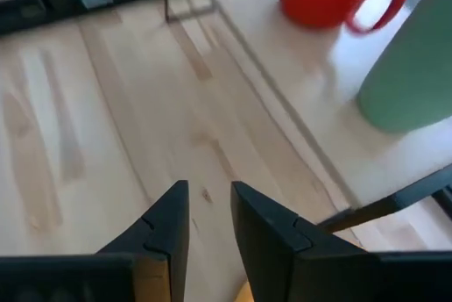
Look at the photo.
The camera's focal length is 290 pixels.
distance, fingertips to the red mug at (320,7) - 0.242 meters
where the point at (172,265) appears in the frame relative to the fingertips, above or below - below
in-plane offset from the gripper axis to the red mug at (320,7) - right 0.111 meters / up 0.083 meters
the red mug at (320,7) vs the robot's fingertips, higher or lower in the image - higher
